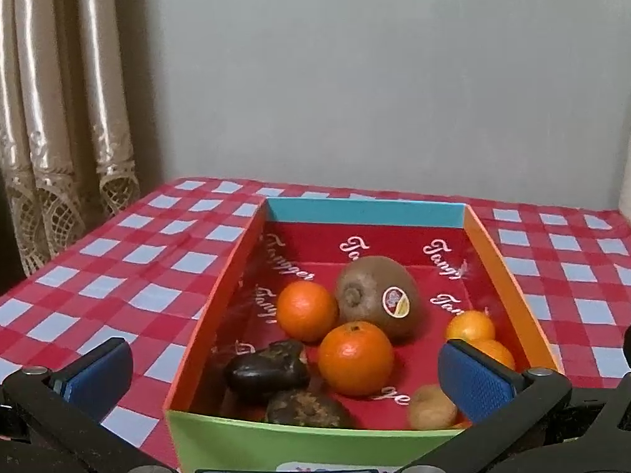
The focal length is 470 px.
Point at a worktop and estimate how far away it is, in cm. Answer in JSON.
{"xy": [138, 273], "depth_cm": 36.8}
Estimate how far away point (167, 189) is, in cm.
57.1
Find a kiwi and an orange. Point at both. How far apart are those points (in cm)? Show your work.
Kiwi: pixel (378, 295), depth: about 26.1 cm
Orange: pixel (307, 311), depth: about 27.0 cm
Offset in the image plane: about 4.2 cm
Depth offset = 27.0 - 26.1 = 0.9 cm
Distance = sqrt(offset in the image plane^2 + depth offset^2) = sqrt(4.2^2 + 0.9^2) = 4.3 cm
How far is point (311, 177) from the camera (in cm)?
61.8
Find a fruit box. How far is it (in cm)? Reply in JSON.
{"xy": [506, 280], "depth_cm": 24.9}
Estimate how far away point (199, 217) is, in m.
0.486
